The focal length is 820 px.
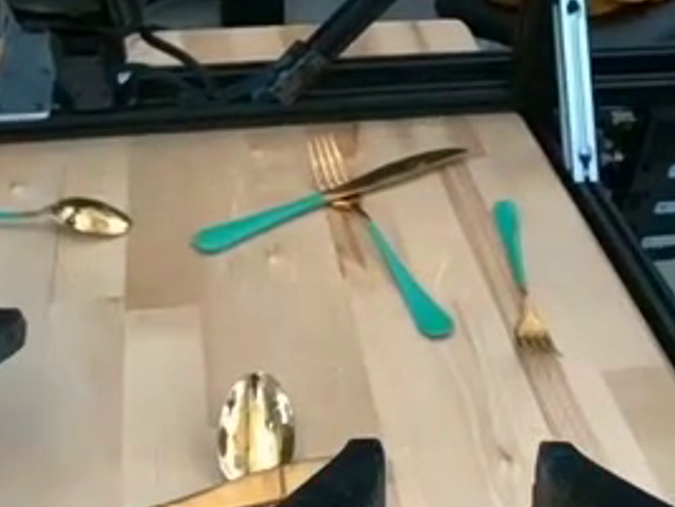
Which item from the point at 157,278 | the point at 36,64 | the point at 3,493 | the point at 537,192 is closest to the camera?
the point at 3,493

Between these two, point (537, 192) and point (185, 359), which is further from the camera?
point (537, 192)

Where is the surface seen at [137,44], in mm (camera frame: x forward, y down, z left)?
(760, -186, 179)

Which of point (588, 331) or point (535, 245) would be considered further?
point (535, 245)

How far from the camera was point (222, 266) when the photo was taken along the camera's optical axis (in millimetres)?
550

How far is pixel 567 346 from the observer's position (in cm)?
50.0

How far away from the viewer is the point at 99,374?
47.4 cm

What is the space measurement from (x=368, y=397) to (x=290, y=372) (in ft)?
0.161

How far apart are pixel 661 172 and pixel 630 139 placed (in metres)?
0.052

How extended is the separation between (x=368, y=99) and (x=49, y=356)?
34.1 centimetres

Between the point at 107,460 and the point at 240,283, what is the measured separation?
153 millimetres

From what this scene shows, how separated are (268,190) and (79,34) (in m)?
0.182

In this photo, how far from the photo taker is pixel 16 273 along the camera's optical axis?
54.0 centimetres

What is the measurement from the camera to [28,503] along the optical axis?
0.407 meters

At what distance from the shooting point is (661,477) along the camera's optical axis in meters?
0.425

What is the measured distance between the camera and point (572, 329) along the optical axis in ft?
1.681

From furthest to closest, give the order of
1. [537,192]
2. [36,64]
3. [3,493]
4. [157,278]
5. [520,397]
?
[36,64] > [537,192] > [157,278] > [520,397] > [3,493]

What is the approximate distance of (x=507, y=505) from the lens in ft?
1.347

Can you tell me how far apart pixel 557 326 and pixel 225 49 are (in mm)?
411

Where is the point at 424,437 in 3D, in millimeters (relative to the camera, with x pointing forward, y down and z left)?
(444, 102, -48)

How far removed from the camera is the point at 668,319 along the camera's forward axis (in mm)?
515

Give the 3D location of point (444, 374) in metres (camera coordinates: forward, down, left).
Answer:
(0.479, 0.072, -0.064)

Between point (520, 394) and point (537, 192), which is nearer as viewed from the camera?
point (520, 394)
